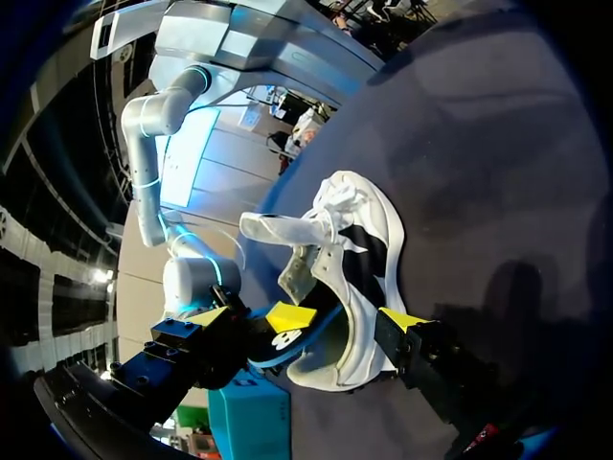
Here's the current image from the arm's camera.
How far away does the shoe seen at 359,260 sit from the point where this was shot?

approx. 0.191 meters

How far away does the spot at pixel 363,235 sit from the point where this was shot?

approx. 0.206 meters

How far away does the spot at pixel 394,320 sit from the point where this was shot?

approx. 0.080 meters

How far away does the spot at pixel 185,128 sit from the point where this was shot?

approx. 1.554 meters

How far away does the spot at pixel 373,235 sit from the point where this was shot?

approx. 0.208 meters

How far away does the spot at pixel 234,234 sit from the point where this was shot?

approx. 2.234 meters

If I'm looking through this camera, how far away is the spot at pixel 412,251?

approx. 0.213 meters

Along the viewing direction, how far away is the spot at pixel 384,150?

approx. 0.283 meters

